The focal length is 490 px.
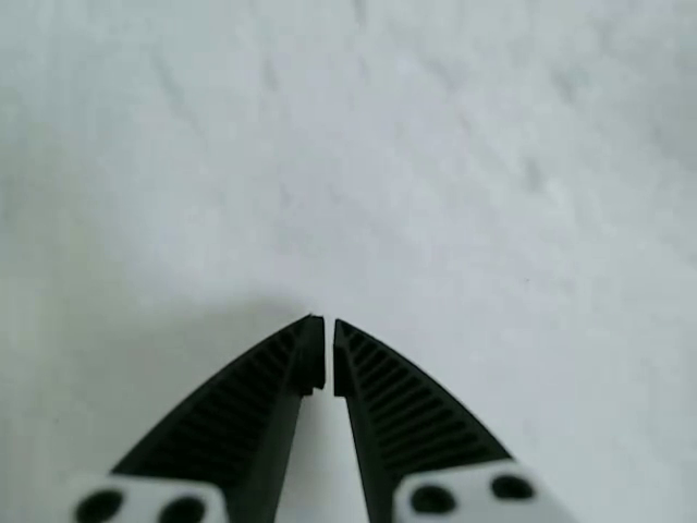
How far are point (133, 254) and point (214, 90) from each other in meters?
0.056

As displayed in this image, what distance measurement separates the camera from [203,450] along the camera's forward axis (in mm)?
85

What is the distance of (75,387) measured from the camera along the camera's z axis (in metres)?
0.144

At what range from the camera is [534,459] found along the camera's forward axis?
0.444 ft

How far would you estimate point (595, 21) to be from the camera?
0.152 meters

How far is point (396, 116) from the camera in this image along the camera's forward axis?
15.0 cm

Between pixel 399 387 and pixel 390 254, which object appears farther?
pixel 390 254

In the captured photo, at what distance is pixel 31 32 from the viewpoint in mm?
160

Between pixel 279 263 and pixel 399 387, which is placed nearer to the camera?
pixel 399 387

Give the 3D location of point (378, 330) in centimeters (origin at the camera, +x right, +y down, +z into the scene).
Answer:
(0.9, 2.0, 14.1)

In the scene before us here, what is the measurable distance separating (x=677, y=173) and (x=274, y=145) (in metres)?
0.119

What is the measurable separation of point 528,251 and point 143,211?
11.6 centimetres

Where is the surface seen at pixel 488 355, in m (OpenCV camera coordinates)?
(0.040, 0.027, 0.139)

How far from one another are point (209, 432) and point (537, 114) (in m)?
0.126

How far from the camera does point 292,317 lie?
0.143 m

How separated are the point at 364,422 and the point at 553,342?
7.2 cm

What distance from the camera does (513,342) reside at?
139 mm

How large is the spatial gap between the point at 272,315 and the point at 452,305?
52mm

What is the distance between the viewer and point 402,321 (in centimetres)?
14.1

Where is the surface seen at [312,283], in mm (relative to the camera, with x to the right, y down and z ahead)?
(-11, 7, 144)
